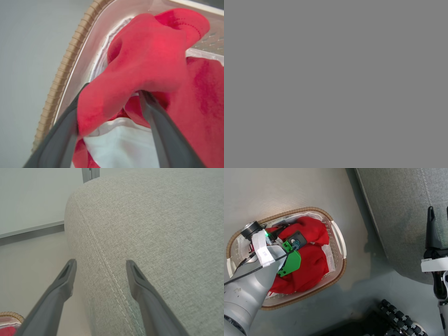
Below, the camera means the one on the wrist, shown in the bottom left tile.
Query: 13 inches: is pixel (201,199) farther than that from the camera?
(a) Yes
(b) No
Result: b
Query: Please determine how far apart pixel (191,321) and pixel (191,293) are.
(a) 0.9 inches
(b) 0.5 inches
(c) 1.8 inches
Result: a
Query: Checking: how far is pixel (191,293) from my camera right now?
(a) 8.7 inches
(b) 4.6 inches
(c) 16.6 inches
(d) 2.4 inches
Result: b
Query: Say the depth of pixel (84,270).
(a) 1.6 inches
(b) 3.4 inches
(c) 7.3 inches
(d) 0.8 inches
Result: c
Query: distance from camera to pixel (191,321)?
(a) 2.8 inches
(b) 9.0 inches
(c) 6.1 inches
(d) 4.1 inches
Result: d
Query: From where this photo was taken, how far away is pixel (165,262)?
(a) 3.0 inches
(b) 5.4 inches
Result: b
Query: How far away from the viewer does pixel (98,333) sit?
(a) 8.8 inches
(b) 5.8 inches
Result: b
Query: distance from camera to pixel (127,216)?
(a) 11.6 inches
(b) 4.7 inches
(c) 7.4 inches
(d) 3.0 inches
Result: c
